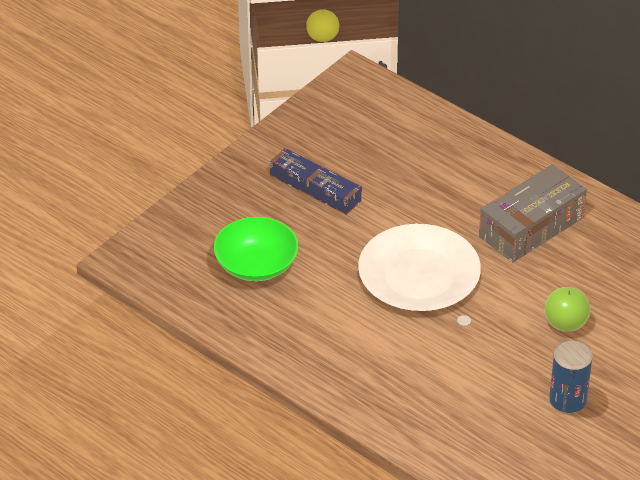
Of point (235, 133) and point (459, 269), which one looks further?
point (235, 133)

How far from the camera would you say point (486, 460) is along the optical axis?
3883mm

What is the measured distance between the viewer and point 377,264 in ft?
13.796

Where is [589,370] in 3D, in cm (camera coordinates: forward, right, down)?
(389.8, 46.2, 22.4)

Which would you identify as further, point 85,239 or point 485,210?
point 85,239

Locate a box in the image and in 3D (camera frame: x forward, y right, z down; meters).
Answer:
(532,213), at (4.205, 0.393, -0.049)

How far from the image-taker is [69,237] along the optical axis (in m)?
5.463

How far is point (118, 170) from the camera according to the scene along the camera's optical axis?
5.630 meters

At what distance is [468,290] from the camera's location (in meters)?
4.140

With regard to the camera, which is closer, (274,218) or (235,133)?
(274,218)

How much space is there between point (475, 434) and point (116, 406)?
1.364 m

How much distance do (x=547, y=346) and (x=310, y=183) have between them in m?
0.577

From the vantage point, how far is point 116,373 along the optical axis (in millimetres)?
5152

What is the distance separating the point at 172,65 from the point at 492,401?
2.181 meters

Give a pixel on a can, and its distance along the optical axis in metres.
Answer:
[570,376], 3.886 metres

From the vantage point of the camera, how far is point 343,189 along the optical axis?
430.5 cm

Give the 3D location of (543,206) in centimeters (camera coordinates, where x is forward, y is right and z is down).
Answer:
(421.8, 41.4, -6.2)

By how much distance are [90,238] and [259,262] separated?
131.9 centimetres

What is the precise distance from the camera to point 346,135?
447.1 centimetres
